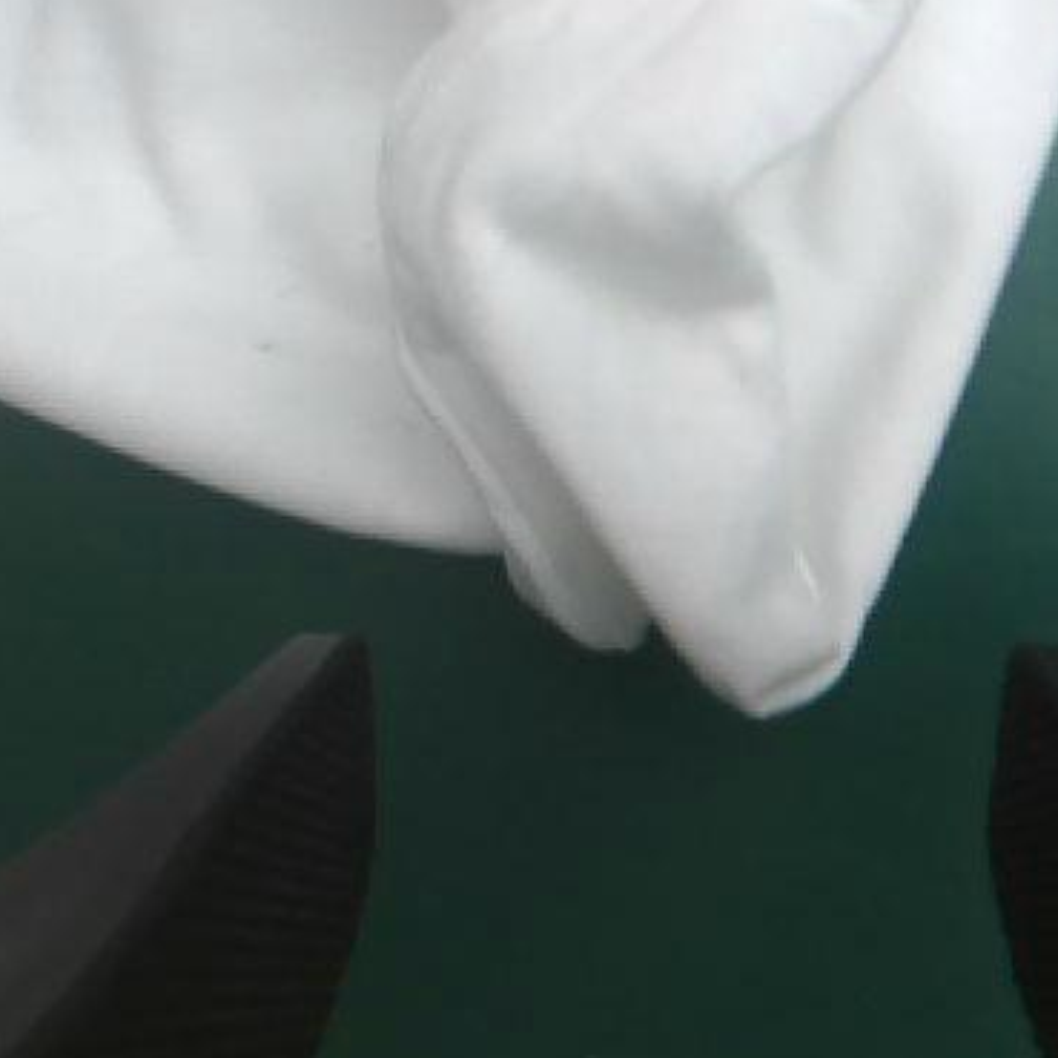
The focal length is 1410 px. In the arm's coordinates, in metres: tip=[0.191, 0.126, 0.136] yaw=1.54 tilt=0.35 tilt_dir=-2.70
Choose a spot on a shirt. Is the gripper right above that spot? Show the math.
Shirt: at (732, 465)
Where the gripper would land: (726, 653)
Error right in the picture ≈ 0.000 m
Error up in the picture ≈ 0.021 m
Picture right, in the arm's axes = (cos(yaw), sin(yaw)) = (cos(1.54), sin(1.54)) = (0.031, 1.000)
Picture up, in the arm's axes = (-sin(yaw), cos(yaw)) = (-1.000, 0.031)
Move = error right × picture right + error up × picture up = 0.000 × (0.031, 1.000) + 0.021 × (-1.000, 0.031) = (-0.021, 0.001) m
Goal = tip + move = (0.191, 0.126) + (-0.021, 0.001) = (0.170, 0.127) m
Length of the move = √((-0.021)² + 0.001²) = 0.021 m
Lined up (within 0.02 m)? 0.021 ≥ 0.02, so no
